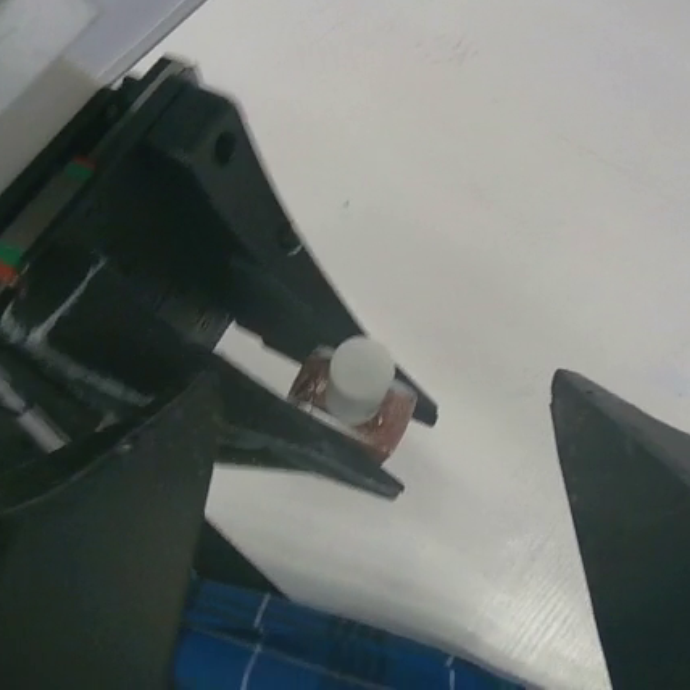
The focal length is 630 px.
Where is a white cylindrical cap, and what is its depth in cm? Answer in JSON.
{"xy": [363, 368], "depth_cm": 15.1}
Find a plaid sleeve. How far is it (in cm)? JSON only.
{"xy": [249, 640], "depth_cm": 39.8}
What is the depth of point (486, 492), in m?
0.466
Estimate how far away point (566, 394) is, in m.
0.138
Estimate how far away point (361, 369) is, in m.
0.151
